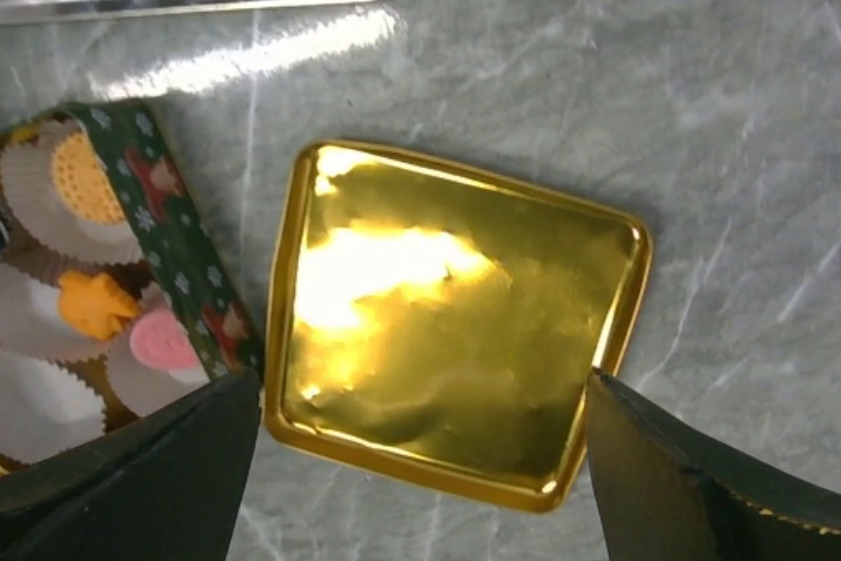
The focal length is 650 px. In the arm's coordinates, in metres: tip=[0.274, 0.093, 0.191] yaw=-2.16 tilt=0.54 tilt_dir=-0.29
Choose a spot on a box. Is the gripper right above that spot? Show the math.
Box: pixel (188, 253)
Spot straight below the gripper: (499, 212)
Error right in the image: about -0.151 m
Error up in the image: about -0.019 m
Image right, in the arm's axes = (cos(yaw), sin(yaw)) = (cos(-2.16), sin(-2.16)) = (-0.556, -0.831)
Image up, in the arm's axes = (-sin(yaw), cos(yaw)) = (0.831, -0.556)
Move = error right * image right + error up * image up = -0.151 * (-0.556, -0.831) + (-0.019) * (0.831, -0.556) = (0.068, 0.136) m
Target = tip + move = (0.274, 0.093) + (0.068, 0.136) = (0.342, 0.229) m
Length of the move = sqrt(0.068^2 + 0.136^2) = 0.152 m
Lined up (within 0.02 m)? 0.152 >= 0.02, so no
